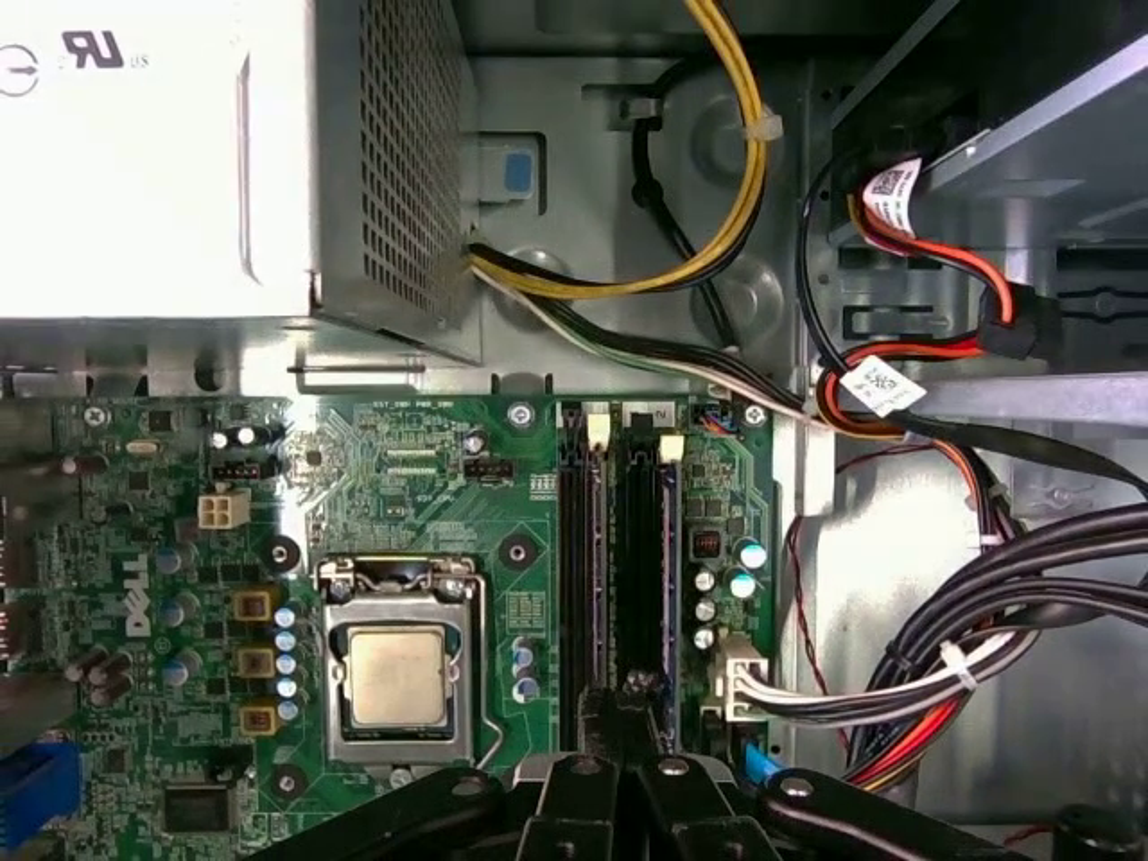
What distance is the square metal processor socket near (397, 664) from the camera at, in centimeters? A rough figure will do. 22cm or so.
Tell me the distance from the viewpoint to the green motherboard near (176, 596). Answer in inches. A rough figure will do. About 9in from the camera.
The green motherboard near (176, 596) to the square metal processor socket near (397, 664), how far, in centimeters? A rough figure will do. Around 7cm, point to point.
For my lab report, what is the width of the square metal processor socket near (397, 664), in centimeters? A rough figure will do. 3cm, roughly.
